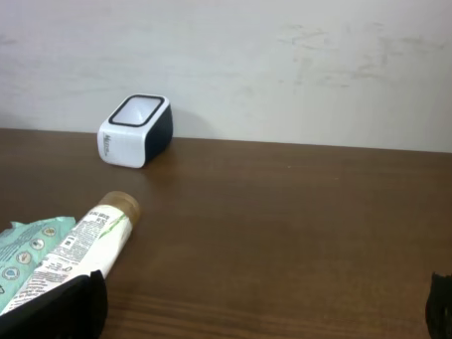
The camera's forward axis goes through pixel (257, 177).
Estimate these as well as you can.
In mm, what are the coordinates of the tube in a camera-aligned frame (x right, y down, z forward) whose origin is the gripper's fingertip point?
-161, 36, 207
